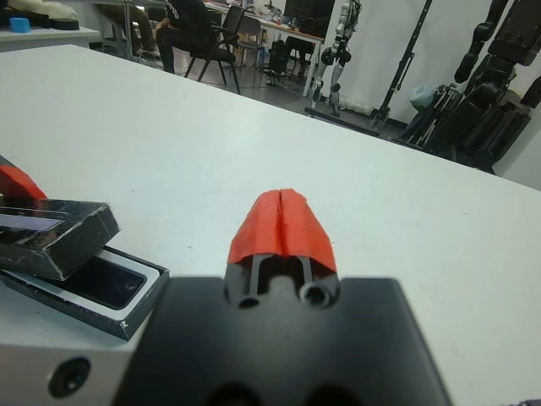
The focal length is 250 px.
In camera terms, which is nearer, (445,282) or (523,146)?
(445,282)

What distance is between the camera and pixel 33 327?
0.530 feet

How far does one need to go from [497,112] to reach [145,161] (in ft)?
10.397

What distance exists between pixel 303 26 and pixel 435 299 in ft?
14.663

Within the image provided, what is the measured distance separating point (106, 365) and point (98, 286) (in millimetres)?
51

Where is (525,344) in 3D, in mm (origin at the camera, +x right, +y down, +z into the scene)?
(233, 119, 230)

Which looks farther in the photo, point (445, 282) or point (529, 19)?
point (529, 19)

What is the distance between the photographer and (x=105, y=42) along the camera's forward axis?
3.270 meters

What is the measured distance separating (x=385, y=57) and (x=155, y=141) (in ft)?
11.320

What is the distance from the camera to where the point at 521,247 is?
35.8cm

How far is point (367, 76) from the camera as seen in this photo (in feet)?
10.238

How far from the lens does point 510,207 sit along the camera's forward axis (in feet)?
1.487

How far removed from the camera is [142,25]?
3260 millimetres

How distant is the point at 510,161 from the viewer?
2.365m

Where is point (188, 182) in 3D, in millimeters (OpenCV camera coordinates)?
(-115, -46, 320)

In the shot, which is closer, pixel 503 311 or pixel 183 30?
pixel 503 311

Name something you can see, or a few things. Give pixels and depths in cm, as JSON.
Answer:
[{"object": "box", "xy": [93, 292], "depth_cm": 16.8}]

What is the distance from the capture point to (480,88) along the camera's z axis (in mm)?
1477
